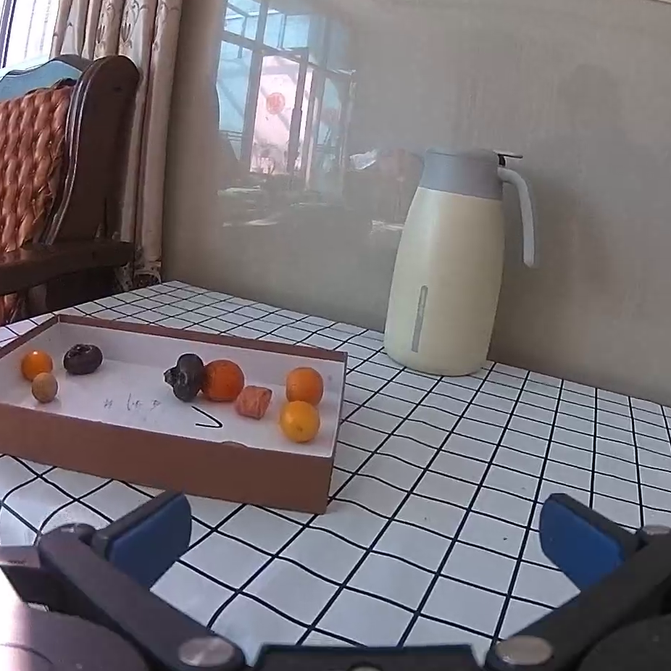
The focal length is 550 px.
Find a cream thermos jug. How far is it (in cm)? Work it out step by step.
Position in the image: (446, 277)
Endpoints: (444, 375), (486, 150)
Size in pixels = sqrt((486 - 444)^2 + (375 - 150)^2) = 229 px
Actual size: about 26.8 cm
Distance = focal length * actual size / size in pixels = 550 * 26.8 / 229 = 64.4 cm
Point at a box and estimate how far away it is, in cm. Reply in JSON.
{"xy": [156, 438], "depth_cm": 34.9}
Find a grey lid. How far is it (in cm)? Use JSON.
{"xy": [451, 169], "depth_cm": 58.1}
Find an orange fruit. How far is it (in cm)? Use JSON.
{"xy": [298, 419], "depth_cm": 44.8}
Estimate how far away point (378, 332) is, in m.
0.81
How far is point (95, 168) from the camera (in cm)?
79.4
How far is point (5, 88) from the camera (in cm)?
87.7
